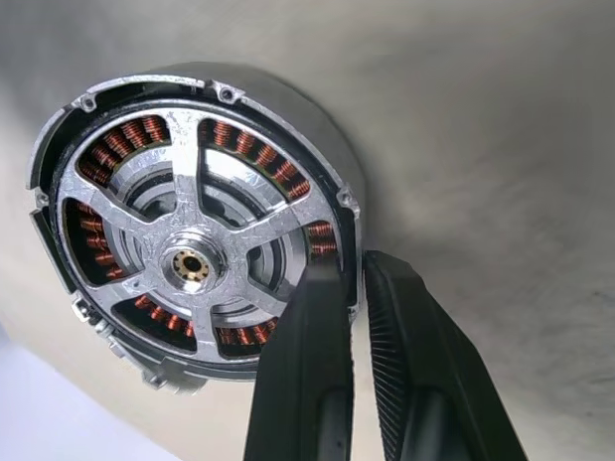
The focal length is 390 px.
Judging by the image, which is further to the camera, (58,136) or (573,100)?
(58,136)

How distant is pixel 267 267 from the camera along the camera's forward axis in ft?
0.346

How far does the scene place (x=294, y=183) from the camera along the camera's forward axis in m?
0.091

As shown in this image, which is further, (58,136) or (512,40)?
(58,136)

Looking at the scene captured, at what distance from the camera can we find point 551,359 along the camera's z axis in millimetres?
110

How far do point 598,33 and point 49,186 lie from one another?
13.0 cm

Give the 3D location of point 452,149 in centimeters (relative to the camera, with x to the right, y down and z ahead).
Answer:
(3.3, -1.9, 8.9)

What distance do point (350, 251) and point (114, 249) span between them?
73 mm

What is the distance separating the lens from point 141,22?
113mm

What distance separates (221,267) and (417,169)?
56 millimetres

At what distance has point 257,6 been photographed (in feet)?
0.302

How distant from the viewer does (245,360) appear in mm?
119

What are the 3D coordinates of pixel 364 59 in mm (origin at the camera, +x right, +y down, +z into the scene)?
(13, -39, 88)

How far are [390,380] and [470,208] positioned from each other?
0.160 ft

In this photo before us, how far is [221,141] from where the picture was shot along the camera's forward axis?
91 millimetres

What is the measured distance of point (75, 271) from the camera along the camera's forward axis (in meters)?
0.115

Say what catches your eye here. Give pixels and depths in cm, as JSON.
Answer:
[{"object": "spoked rotor", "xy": [191, 262], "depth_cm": 10.7}, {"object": "motor housing", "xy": [195, 215], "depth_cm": 9.7}]
